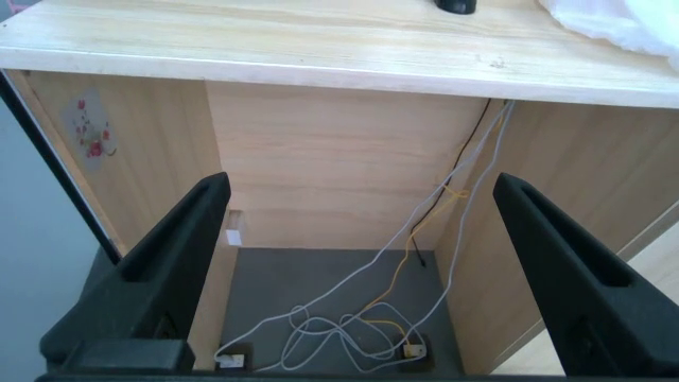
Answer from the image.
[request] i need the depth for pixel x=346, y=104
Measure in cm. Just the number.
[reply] 88.8
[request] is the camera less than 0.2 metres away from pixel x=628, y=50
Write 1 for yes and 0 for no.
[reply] 0
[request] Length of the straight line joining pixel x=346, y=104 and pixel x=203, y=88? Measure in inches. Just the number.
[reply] 13.2
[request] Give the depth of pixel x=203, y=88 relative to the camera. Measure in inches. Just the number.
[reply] 32.4
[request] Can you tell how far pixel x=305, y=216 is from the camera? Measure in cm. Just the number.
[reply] 118.9
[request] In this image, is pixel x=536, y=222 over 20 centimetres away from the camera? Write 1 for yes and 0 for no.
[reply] 0
